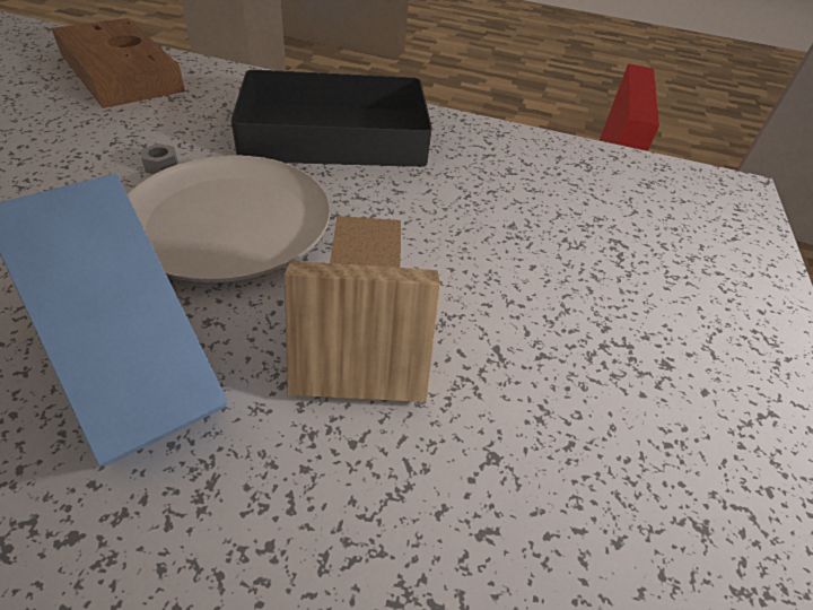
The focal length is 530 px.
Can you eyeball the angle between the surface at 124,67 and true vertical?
90°.

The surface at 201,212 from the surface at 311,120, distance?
22cm.

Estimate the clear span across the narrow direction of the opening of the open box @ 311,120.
14cm.

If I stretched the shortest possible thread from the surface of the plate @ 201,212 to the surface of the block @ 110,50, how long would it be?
19cm.

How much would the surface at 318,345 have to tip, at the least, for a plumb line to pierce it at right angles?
70°.

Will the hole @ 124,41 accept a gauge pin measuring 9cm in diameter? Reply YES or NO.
NO.

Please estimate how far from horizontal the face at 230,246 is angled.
0°.

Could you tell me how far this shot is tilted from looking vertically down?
44°.

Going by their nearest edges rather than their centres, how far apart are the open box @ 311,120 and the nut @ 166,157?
6cm.

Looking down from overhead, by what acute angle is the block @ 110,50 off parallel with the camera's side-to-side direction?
52°.

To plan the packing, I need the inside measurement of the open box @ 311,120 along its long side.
21cm.

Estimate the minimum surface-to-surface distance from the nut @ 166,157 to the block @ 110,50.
14cm.

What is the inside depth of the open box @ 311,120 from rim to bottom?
4cm.

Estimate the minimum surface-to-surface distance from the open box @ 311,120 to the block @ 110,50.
9cm.

